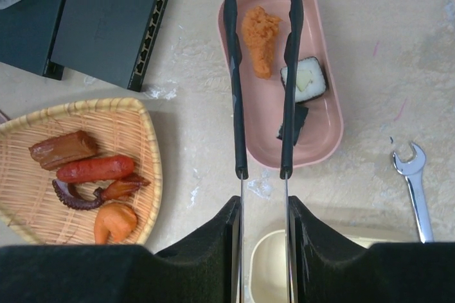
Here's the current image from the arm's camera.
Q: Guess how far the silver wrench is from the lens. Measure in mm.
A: 305 millimetres.
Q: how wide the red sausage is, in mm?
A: 25 millimetres.
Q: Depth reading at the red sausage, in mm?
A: 306 millimetres.
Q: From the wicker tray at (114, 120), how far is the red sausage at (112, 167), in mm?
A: 54 millimetres.
